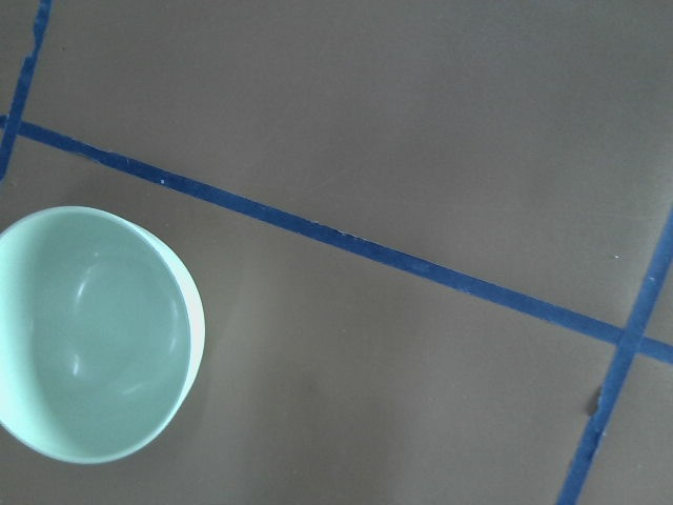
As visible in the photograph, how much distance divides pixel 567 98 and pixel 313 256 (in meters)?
0.167

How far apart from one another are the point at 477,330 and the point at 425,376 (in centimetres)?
4.0

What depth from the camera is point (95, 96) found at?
1.014 feet

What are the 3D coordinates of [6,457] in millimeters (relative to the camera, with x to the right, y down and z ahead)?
(-226, 141, 329)

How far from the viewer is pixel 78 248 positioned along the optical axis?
0.952 ft

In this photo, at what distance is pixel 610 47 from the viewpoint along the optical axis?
263 millimetres

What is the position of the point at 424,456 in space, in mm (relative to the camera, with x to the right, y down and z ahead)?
(51, 121, 286)

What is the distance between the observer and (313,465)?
0.296 m

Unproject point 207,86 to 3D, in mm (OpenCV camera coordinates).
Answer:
(-80, -100, 298)

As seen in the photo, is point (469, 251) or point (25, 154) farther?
point (25, 154)

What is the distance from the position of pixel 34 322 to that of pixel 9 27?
7.61 inches

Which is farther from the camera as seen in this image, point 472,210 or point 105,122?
point 105,122

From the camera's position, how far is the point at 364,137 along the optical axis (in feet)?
0.933

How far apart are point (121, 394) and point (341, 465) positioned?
140mm

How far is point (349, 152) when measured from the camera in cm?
28.6

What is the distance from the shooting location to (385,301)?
286 mm

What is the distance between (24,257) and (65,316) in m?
0.048

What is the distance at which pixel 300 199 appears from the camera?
11.47 inches

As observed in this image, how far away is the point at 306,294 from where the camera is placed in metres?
0.293

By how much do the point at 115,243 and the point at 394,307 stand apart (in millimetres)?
170

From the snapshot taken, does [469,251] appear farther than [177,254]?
No
